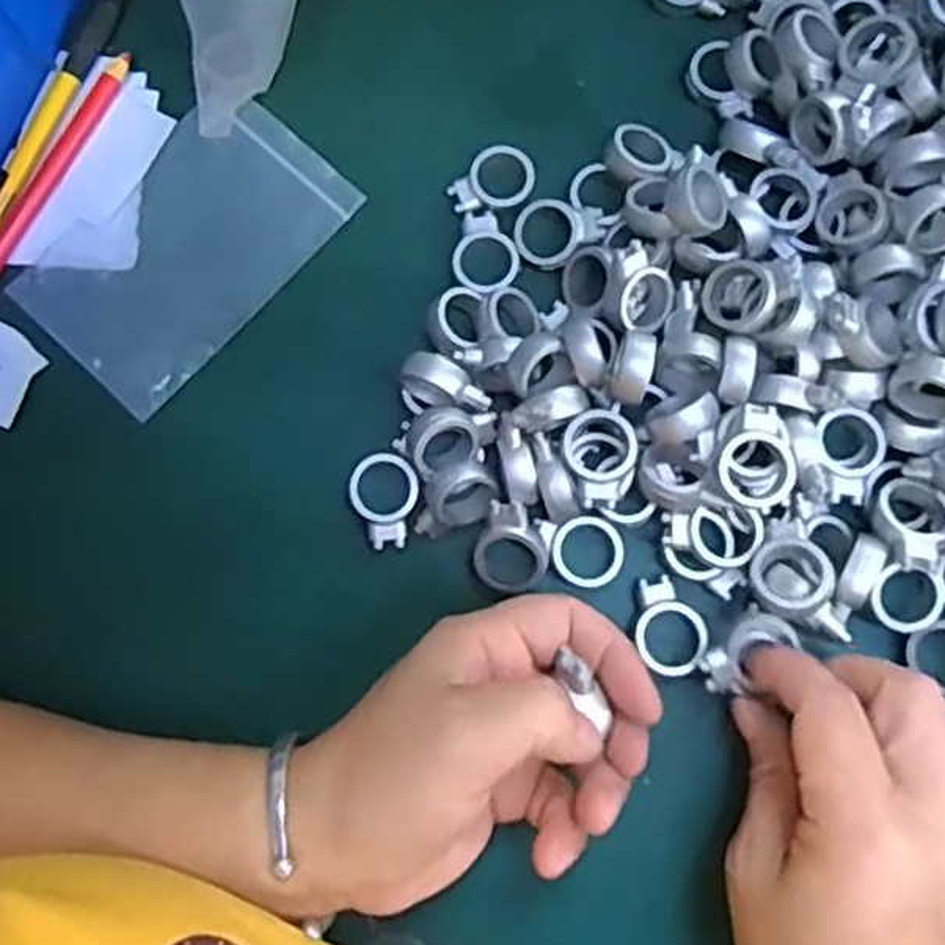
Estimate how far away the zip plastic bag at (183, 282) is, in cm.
37.5
